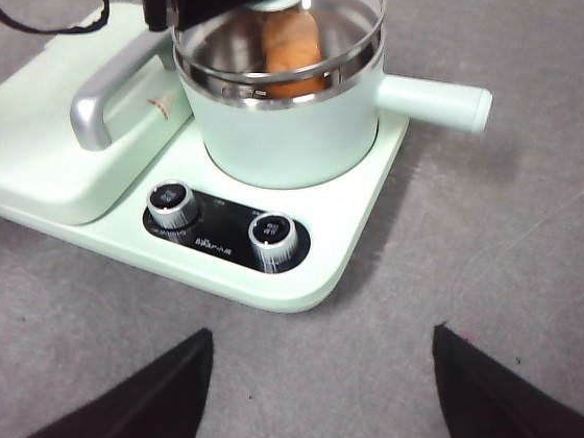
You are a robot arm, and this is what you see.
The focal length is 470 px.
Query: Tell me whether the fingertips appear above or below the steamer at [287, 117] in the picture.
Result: Below
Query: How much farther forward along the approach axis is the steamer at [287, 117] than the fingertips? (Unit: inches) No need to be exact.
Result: 9
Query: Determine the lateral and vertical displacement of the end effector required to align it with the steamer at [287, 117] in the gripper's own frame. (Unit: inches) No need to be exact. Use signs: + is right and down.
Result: [-1, -1]
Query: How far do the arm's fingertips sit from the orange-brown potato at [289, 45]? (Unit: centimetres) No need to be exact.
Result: 28
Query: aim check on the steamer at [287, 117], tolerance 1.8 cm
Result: No
